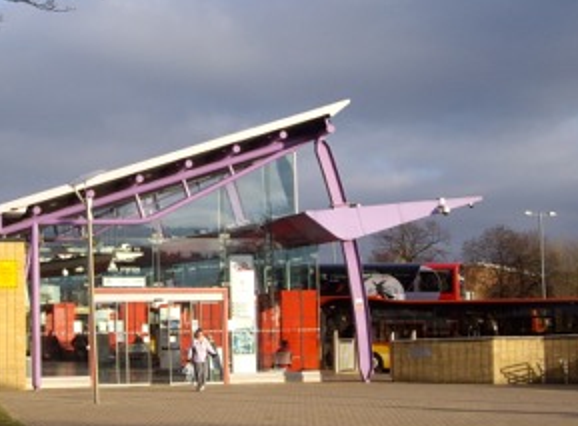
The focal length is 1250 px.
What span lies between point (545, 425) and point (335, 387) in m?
14.9

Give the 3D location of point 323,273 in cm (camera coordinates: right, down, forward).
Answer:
(154, 277, 5813)

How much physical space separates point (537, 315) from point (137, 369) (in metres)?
21.8

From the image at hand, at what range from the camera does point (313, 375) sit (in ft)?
133

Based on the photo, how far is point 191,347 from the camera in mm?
36614

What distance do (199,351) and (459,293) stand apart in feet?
96.1

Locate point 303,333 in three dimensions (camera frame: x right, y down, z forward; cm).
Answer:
(44, 387, 4064)

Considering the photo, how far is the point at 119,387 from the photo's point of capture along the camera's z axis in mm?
36481

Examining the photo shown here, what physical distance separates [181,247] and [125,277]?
213cm

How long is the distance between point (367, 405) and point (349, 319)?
86.2ft

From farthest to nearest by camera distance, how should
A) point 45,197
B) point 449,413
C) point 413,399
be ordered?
point 45,197 > point 413,399 > point 449,413

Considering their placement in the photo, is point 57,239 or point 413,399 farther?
point 57,239

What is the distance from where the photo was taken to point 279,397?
3138cm

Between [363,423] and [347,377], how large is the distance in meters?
21.8

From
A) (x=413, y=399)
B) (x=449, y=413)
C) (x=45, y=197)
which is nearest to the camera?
(x=449, y=413)

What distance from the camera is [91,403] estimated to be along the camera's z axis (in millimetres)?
28945

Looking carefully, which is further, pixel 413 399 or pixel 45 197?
pixel 45 197

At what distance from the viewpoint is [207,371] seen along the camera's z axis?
37227 millimetres

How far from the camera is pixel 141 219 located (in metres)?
37.6

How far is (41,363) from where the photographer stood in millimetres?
35484

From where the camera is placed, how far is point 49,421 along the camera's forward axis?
23.2 metres

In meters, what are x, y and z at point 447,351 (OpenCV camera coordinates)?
(4.83, 4.25, 39.22)

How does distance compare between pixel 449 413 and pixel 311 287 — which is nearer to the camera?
pixel 449 413
